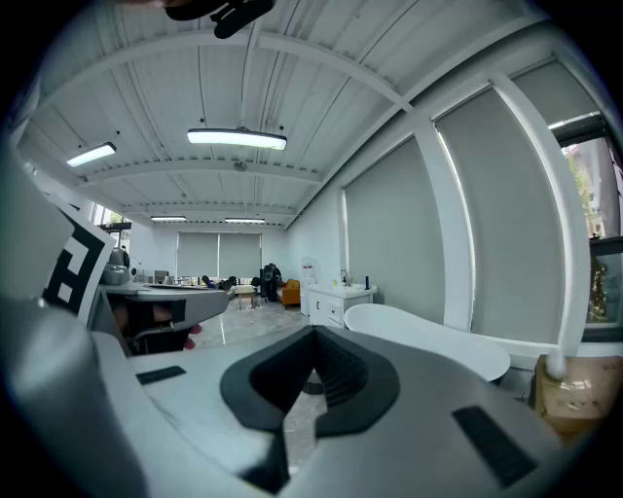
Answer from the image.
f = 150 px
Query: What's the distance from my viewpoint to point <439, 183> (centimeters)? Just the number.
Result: 99.0
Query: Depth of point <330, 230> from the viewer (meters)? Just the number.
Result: 2.734
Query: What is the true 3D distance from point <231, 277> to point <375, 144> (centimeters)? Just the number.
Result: 565.5
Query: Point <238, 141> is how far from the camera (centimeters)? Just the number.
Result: 133.9
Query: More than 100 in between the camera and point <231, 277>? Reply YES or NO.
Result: YES
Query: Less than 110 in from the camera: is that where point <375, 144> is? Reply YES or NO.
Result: YES
